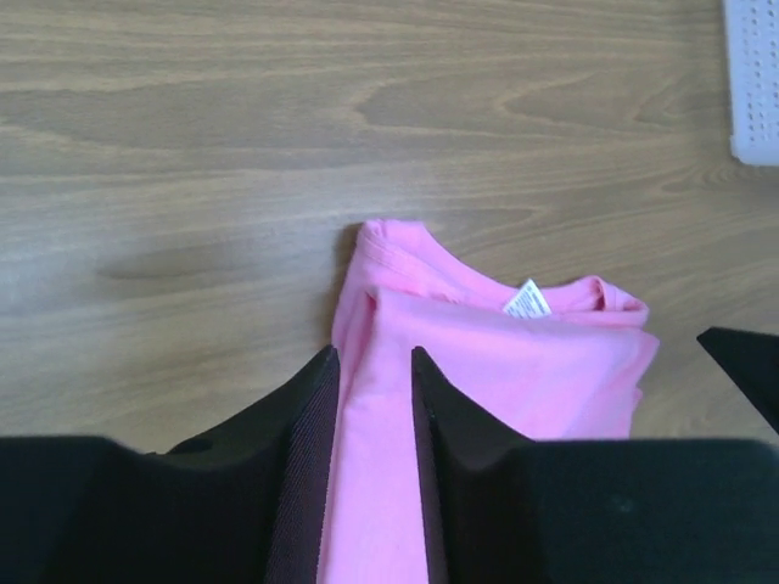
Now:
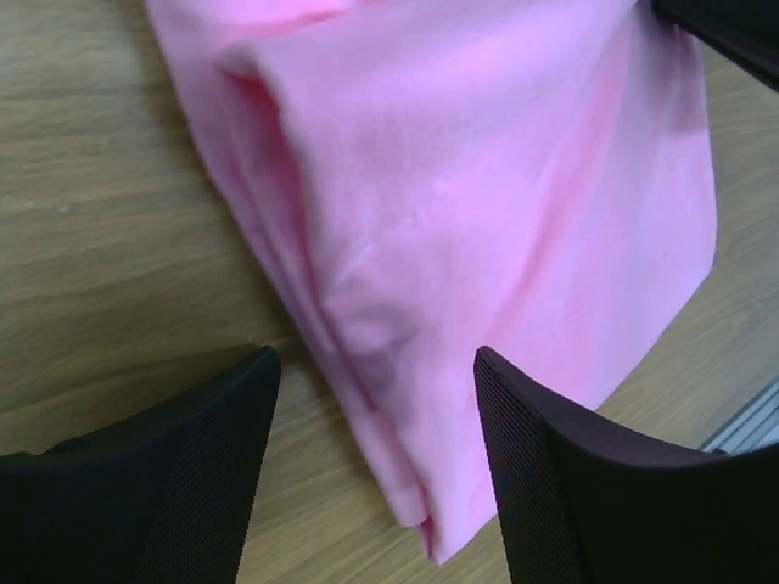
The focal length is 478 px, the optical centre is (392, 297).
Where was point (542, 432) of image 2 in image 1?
on the gripper
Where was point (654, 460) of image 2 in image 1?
on the gripper
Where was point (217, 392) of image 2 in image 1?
on the gripper
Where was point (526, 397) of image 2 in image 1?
on the gripper
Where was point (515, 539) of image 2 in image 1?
on the gripper
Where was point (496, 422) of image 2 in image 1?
on the gripper
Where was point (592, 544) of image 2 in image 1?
on the gripper
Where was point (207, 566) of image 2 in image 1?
on the gripper
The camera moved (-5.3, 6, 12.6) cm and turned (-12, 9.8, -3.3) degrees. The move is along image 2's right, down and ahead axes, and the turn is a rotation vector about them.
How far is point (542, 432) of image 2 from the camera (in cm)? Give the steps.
In image 1: it moves with the camera, so can't triangulate
Depth by eye ≈ 8.2 cm
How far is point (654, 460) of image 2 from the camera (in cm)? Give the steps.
In image 1: it moves with the camera, so can't triangulate
Depth by eye ≈ 6.3 cm
